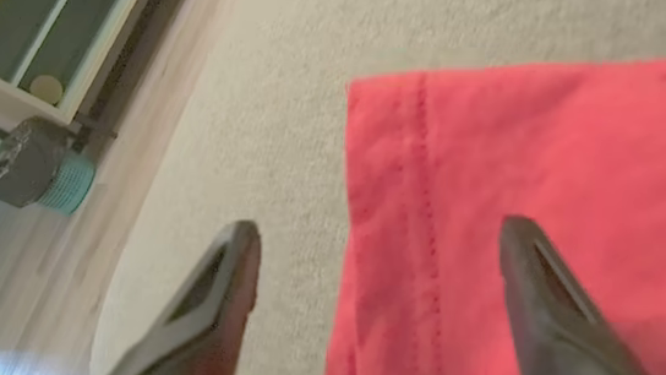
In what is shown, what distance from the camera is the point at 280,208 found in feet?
0.838

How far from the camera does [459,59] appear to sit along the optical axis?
202 mm

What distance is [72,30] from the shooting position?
225.2 centimetres

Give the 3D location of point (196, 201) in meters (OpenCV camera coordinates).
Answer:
(-0.072, 0.007, 0.333)

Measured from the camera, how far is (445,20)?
8.61 inches

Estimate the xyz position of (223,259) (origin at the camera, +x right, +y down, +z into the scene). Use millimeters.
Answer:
(-17, 11, 98)

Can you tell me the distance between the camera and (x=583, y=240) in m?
0.116

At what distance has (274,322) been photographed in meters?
0.233

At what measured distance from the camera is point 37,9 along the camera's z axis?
2213 millimetres

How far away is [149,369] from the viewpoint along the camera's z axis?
0.080 m

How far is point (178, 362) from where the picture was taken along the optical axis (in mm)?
82
